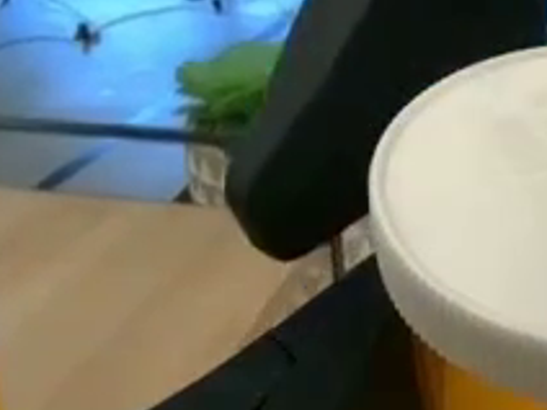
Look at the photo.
* **greater camera distance (point (416, 385), point (122, 76)):** Point (122, 76).
* **closest between point (504, 192) and point (148, 372):** Point (504, 192).
* **true distance point (416, 385) to point (122, 76):** 3301 mm.
* **camera range to point (58, 96):** 3193 mm.
* **lens-to-point (421, 132) distance:** 82 mm.
